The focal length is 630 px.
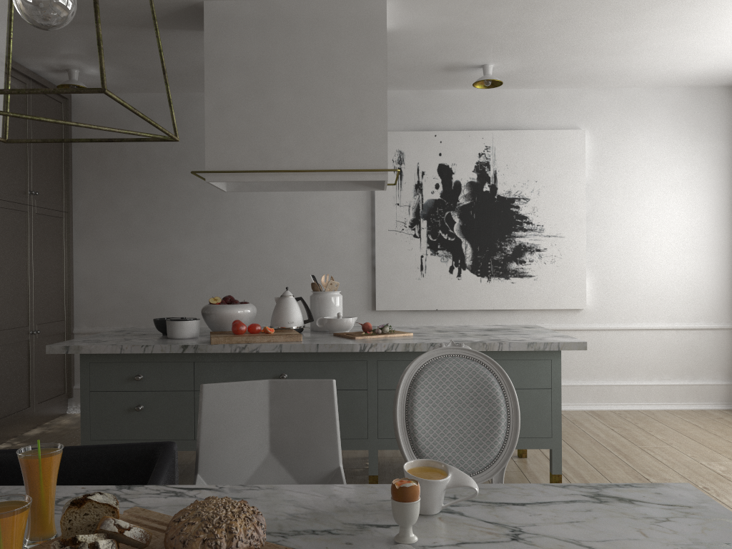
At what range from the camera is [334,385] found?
175cm

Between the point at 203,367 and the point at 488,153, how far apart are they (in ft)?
9.05

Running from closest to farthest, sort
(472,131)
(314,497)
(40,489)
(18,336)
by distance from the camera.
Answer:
(40,489) < (314,497) < (18,336) < (472,131)

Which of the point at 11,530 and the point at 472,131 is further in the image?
the point at 472,131

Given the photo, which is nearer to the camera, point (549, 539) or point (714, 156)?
point (549, 539)

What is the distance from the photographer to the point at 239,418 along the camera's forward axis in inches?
67.3

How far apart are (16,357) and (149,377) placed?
1703 millimetres

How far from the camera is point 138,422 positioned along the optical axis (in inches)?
113

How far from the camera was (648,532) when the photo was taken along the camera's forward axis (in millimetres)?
1098

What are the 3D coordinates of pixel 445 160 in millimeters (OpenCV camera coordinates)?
(586, -838, 4659)

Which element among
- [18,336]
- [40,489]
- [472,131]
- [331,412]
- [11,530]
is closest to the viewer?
[11,530]

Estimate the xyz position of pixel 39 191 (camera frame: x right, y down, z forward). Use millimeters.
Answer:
(-2222, -562, 4316)

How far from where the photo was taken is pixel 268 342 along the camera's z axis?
9.21 ft

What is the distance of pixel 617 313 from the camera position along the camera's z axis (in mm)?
4694

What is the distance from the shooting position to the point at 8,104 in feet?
3.59

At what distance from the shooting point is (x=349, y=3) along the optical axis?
311 centimetres

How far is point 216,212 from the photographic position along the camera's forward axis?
186 inches

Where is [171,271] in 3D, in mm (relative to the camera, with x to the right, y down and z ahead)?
(-1446, -19, 4725)

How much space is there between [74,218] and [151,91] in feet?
3.64

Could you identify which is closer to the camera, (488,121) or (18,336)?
(18,336)

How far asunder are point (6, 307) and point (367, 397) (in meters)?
2.49

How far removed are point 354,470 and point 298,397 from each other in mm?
1696

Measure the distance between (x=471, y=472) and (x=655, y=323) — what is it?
3.46m
